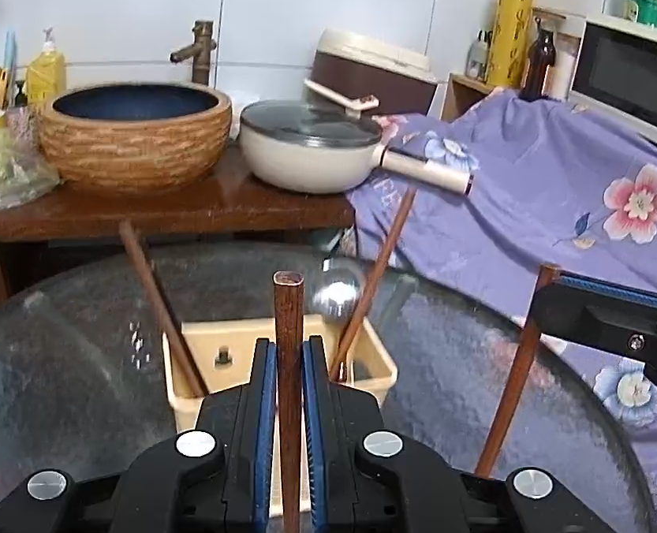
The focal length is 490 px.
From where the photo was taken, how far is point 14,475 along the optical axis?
32.6 cm

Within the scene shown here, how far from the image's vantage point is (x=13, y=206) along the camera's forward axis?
2.329 ft

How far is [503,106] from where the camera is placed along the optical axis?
113.2cm

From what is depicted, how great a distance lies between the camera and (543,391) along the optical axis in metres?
0.53

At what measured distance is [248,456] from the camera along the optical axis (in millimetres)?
81

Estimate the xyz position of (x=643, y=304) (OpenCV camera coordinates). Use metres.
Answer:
(0.097, 0.014, 0.126)

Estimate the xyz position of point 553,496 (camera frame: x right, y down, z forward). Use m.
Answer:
(0.037, 0.038, 0.066)

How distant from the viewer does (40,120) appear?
736 mm

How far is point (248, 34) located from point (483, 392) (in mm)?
984

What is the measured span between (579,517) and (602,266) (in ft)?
2.91

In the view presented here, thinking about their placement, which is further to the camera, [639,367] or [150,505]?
[639,367]

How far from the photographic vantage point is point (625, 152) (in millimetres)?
852

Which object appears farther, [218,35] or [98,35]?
[218,35]

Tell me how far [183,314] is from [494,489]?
0.53 metres

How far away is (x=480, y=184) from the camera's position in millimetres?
906

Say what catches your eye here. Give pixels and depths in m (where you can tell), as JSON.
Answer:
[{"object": "round glass table", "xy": [41, 390]}, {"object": "basin bowl", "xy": [136, 138], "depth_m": 0.715}, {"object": "beige divided utensil holder", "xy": [207, 339], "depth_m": 0.322}, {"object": "purple floral cloth", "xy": [569, 201], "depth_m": 0.928}, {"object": "white lidded pan", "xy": [309, 150], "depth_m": 0.822}, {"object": "wooden stand", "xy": [136, 209], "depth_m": 0.768}]

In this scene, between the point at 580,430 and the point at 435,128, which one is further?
the point at 435,128

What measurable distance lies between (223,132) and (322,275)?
362mm
